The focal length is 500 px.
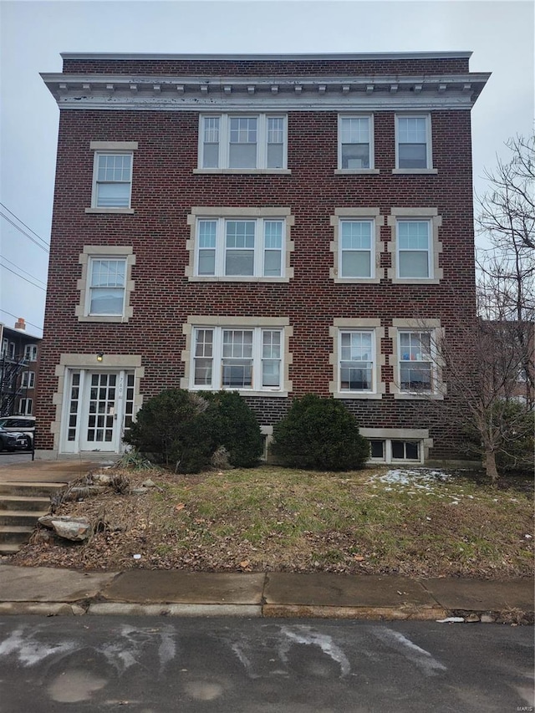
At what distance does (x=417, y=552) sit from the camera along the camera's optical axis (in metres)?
6.84

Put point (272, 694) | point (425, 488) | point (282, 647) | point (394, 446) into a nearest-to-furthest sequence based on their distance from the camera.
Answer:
1. point (272, 694)
2. point (282, 647)
3. point (425, 488)
4. point (394, 446)

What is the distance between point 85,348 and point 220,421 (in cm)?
474

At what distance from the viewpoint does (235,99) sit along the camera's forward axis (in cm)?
1426

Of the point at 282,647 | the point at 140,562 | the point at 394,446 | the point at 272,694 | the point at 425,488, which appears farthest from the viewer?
the point at 394,446

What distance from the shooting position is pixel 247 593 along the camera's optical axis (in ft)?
18.4

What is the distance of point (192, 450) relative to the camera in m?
10.0

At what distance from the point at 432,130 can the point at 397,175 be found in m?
1.63

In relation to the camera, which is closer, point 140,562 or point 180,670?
point 180,670

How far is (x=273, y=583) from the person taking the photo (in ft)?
19.6

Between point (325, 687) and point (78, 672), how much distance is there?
6.36 feet

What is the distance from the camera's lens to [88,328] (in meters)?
13.5

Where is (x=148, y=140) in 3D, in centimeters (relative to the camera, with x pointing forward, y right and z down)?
(1415, -335, -610)

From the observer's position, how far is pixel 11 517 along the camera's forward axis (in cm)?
767

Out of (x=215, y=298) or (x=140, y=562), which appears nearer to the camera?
(x=140, y=562)

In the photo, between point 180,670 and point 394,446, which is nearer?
point 180,670

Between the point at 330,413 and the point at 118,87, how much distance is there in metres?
10.8

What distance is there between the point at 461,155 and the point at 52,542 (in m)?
13.5

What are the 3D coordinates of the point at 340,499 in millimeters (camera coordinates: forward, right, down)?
(8359, 1217, 2378)

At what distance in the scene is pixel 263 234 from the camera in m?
13.8

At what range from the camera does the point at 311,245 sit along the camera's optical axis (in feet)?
44.8

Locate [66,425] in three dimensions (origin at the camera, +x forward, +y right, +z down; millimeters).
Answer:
(13258, -5304, 1831)

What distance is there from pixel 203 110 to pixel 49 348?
7.87m
